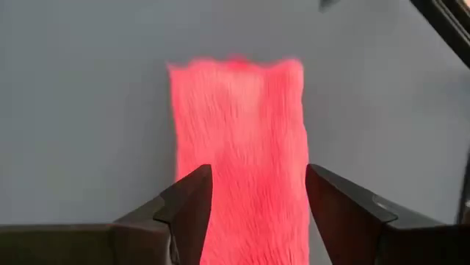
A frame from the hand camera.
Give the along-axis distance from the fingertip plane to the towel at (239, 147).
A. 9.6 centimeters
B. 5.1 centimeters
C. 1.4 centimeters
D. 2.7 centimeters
B

